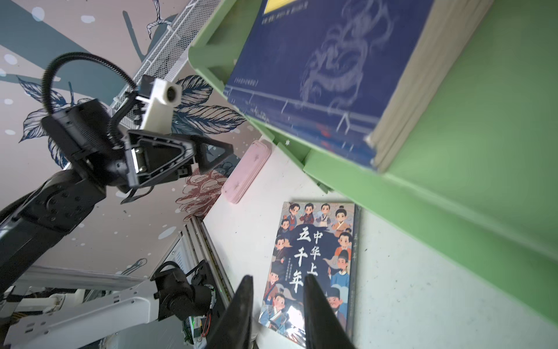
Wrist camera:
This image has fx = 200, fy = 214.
can u tell if the book seen at (316, 238) is left or right of gripper

right

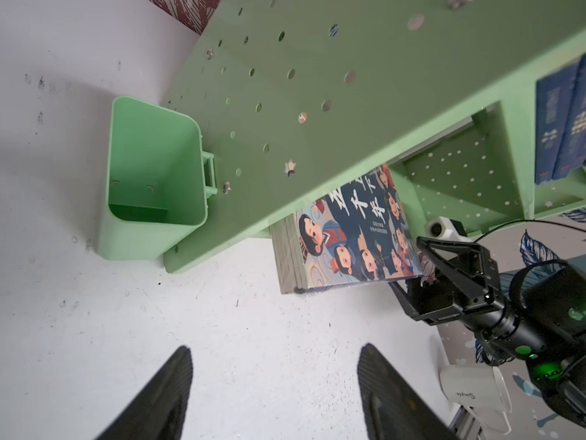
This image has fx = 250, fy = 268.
can u tell if the cartoon book seen at (343, 242) is left or right of gripper

right

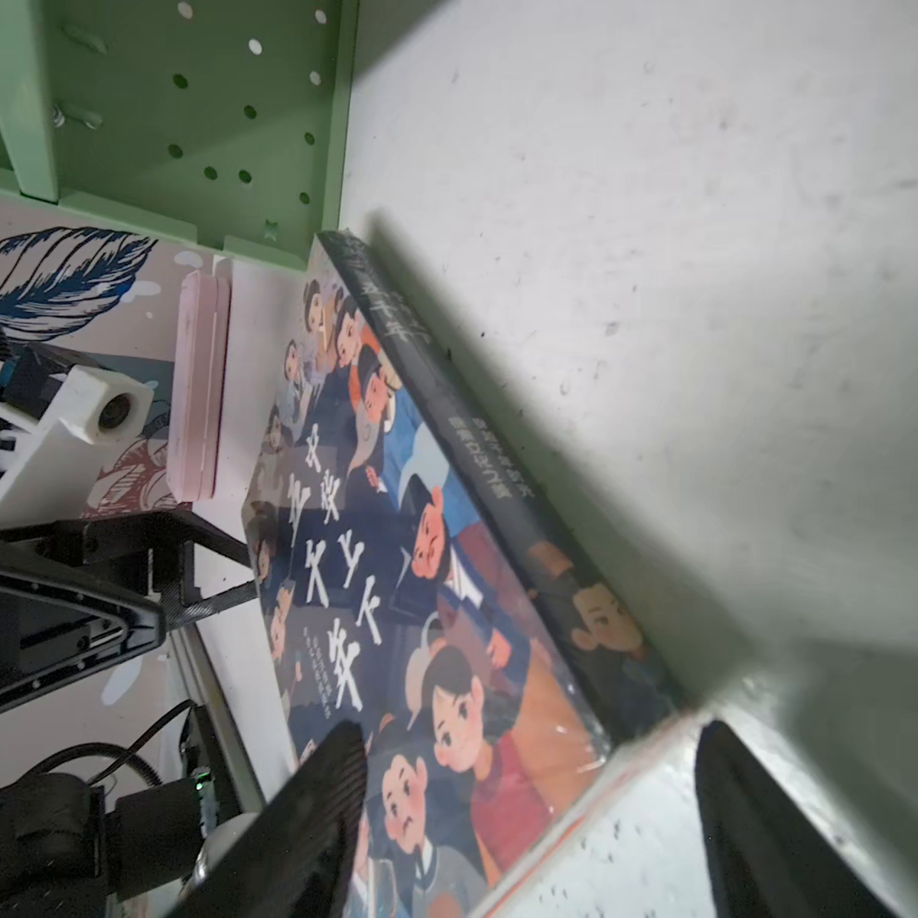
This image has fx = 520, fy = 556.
can u tell if the cartoon book seen at (454, 633) is left or right of gripper

left

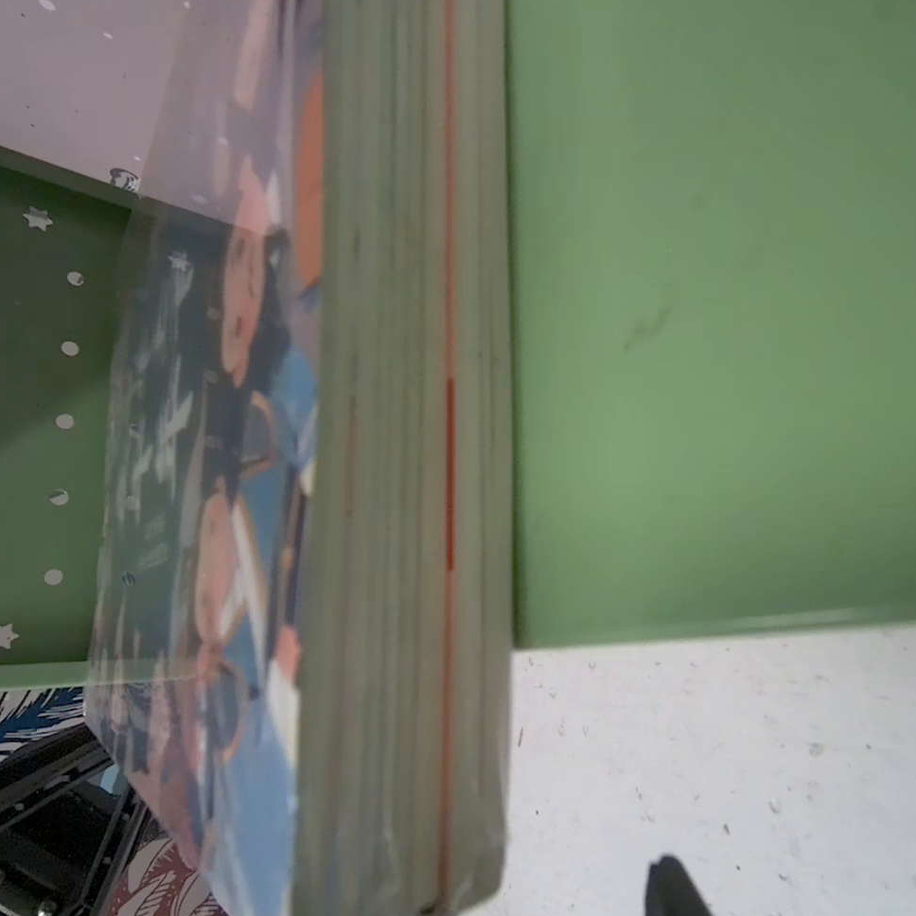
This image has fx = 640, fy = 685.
can u tell if the book seen at (302, 637) is left or right of gripper

left

